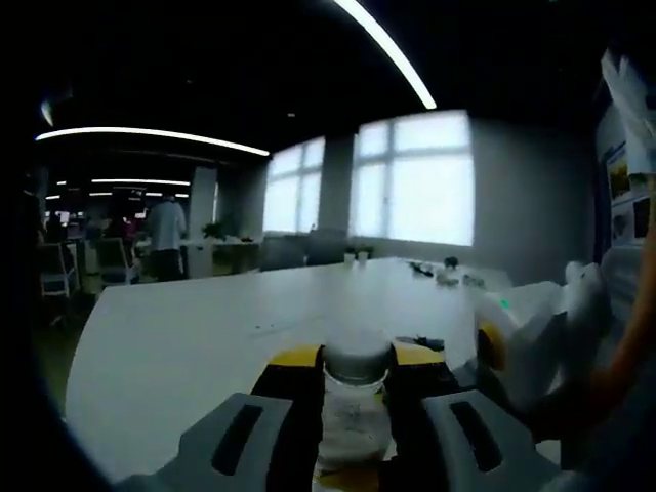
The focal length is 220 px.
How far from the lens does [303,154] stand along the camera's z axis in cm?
376.3

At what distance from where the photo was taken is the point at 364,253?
1690 millimetres

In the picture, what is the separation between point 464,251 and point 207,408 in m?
2.626

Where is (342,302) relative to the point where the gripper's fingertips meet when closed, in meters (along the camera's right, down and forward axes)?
(-0.019, 0.113, 0.574)

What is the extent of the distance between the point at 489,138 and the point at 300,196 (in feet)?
10.456

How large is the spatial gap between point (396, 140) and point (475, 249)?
1.828 m

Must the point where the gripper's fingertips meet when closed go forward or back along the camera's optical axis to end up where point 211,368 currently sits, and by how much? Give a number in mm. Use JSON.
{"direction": "forward", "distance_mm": 144}

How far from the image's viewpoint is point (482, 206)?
7.068ft

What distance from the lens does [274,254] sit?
232.3 centimetres

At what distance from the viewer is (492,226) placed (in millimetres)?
2091

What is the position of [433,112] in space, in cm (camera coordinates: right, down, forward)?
(116.6, -196.3, 241.0)

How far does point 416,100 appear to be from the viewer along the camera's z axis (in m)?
2.532

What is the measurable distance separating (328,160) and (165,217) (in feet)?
8.740

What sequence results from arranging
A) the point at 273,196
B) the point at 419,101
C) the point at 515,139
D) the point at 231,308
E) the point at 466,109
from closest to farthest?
1. the point at 231,308
2. the point at 515,139
3. the point at 466,109
4. the point at 419,101
5. the point at 273,196

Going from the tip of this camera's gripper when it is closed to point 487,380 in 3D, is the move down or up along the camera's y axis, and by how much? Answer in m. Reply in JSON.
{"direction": "down", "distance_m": 0.030}

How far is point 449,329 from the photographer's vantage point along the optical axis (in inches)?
19.52

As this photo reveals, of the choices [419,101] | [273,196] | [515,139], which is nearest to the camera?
[515,139]

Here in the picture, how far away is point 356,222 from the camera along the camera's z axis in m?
3.142

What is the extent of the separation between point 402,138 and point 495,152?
1.312 m

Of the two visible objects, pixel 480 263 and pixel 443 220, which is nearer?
pixel 480 263

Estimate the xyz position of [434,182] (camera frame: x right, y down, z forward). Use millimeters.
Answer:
(1065, -880, 2495)

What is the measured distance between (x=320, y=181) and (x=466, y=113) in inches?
100.83

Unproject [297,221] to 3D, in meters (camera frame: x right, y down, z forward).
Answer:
(-0.934, -0.560, 3.827)

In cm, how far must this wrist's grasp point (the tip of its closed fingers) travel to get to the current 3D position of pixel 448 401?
7.8

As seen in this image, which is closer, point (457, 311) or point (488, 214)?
point (457, 311)

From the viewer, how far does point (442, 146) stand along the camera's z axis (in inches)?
94.31

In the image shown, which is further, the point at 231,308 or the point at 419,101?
the point at 419,101
